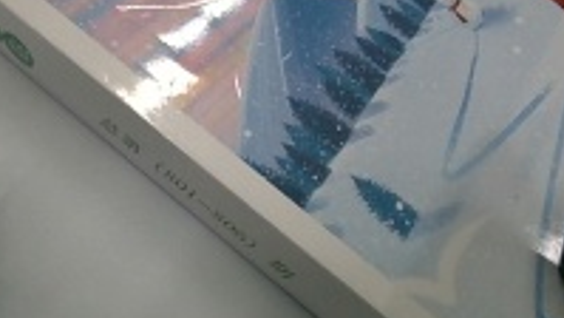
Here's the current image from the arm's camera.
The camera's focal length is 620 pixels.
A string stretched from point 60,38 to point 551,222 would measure 0.091 m.
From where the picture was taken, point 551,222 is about 0.114 m away.
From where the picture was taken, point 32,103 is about 0.105 m away.
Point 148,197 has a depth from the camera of 0.104 m.
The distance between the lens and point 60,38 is 0.097 m.
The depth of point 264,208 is 0.095 m.
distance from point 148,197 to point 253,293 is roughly 0.024 m
